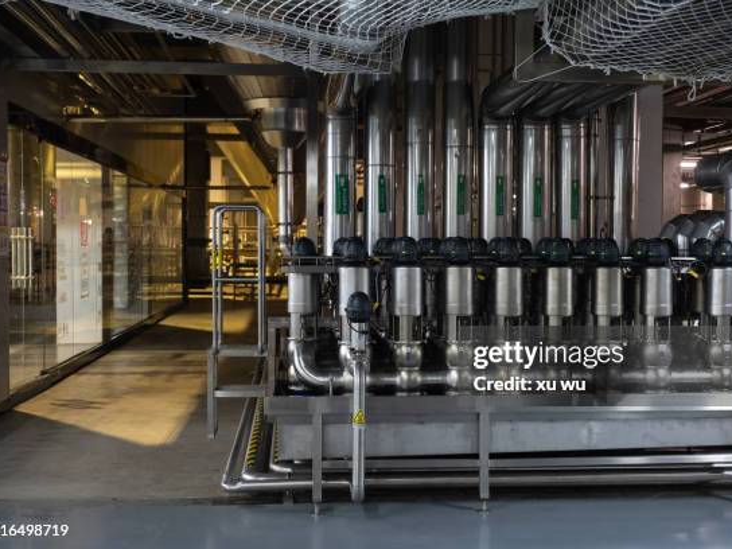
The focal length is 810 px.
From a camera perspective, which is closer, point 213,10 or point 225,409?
point 213,10

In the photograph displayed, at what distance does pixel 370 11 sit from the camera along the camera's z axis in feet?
10.5

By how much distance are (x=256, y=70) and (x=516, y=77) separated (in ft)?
7.48

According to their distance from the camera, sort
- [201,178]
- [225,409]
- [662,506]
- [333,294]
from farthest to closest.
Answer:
[201,178], [225,409], [333,294], [662,506]

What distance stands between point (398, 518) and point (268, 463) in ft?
2.97

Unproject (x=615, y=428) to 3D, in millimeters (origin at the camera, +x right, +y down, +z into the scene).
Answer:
(1295, 799, 4188)

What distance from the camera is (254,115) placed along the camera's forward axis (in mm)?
7963

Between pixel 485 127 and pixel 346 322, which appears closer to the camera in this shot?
pixel 346 322

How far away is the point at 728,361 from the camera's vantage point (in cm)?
454

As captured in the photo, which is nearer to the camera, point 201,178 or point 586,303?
point 586,303

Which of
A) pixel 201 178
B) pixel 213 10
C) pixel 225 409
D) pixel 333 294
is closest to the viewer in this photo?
pixel 213 10

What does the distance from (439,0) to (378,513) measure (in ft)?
7.71

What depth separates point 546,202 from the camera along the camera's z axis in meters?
5.65

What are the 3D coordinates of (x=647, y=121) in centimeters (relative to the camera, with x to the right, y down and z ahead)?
(234, -127, 669)

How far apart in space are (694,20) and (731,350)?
2.16 meters

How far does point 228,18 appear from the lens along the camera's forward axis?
3269 millimetres

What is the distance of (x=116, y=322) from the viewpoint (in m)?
10.5

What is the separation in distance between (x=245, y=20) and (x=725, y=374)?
3.22 meters

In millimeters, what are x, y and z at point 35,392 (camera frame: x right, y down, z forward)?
(-2794, 996, 6937)

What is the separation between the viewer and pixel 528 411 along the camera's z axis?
4104 mm

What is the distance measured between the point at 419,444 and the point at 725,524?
149 cm

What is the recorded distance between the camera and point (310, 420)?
4.08 meters

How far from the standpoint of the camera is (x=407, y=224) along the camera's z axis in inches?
222
